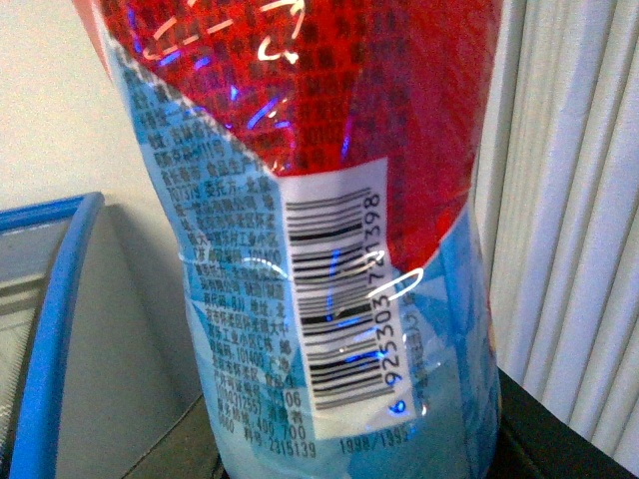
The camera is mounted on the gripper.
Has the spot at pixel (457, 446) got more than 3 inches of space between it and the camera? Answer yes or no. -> no
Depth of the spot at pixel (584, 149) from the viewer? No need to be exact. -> approximately 13 inches
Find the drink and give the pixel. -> (319, 199)
